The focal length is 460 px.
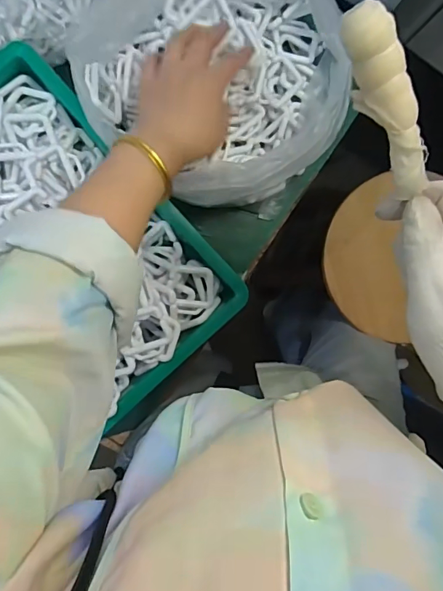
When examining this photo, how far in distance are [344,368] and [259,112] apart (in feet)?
1.262

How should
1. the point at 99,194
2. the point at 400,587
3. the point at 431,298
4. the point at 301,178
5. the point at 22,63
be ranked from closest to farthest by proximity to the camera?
the point at 400,587 → the point at 431,298 → the point at 99,194 → the point at 22,63 → the point at 301,178

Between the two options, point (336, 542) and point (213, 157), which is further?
point (213, 157)

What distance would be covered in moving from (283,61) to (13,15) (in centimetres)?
27.4

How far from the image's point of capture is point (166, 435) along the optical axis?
323mm

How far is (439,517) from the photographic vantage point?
214mm

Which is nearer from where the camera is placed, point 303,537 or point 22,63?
point 303,537

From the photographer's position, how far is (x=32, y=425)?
0.760 ft

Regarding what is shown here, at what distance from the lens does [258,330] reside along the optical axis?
4.265ft

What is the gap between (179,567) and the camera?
0.182 m

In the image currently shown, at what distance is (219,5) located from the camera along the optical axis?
45.5 cm

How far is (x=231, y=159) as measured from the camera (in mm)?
500

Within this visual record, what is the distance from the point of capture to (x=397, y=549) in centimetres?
20.2

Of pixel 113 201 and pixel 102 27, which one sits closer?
pixel 113 201

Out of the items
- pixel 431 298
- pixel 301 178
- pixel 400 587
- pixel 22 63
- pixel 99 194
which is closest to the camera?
pixel 400 587

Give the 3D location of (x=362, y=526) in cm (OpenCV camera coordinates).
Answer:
(6.3, 10.3, 20.6)

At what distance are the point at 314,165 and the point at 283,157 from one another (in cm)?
10.7

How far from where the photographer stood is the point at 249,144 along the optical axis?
0.504m

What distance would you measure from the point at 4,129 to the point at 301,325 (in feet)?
2.143

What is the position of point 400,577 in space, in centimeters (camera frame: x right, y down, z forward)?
(7.5, 11.8, 19.3)

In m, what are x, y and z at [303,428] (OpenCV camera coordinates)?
(0.044, 0.072, 0.253)

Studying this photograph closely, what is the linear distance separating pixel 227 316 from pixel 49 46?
335 millimetres
